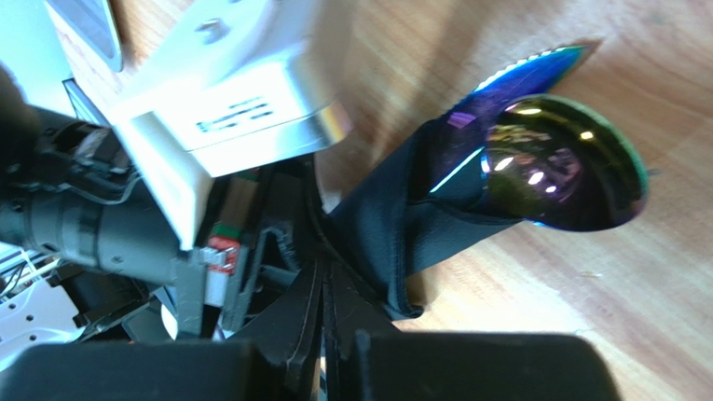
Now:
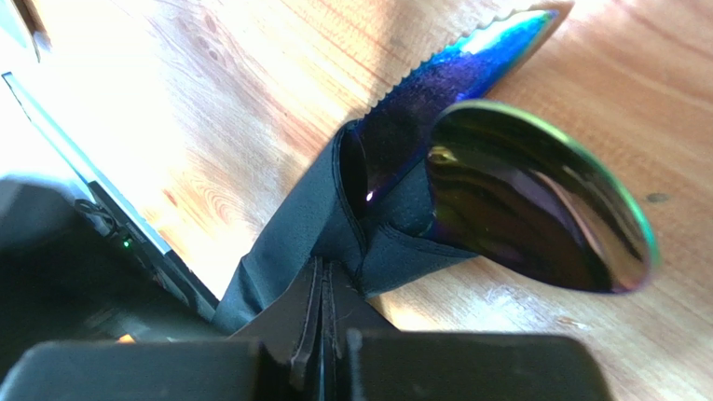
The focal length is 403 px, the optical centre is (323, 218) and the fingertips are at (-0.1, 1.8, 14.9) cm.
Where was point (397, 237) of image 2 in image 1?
[451, 214]
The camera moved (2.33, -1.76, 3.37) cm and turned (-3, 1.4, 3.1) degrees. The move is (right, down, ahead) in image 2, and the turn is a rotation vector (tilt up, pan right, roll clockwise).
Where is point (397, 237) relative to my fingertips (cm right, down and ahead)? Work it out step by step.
Same point in image 1: (451, 214)
Lens distortion: small
Corrected for the turn = (451, 214) rotated by (3, -1.4, -3.1) degrees = (440, 186)
Shift in y = 186 - 237 = -51 px
Pixels from centre = 186 - 218 = -32 px
Depth = (focal length * move down - pixels from centre * move ahead) / shift = (403 * (-1.76) - (-32) * 3.37) / (-51) = (-709.28 - (-107.84)) / (-51) = -601.44 / (-51) = 11.8 cm
Right of the camera = (x - centre x) * depth / focal length = (397 - 323) * 11.8 / 403 = 2.2 cm
Down from the camera = (y - centre y) * depth / focal length = (237 - 218) * 11.8 / 403 = 0.6 cm
Offset = (right, down, depth) - fingertips = (2.2, 0.6, 11.8) - (-0.1, 1.8, 14.9) = (2.3, -1.2, -3.1) cm
Between the fingers? no
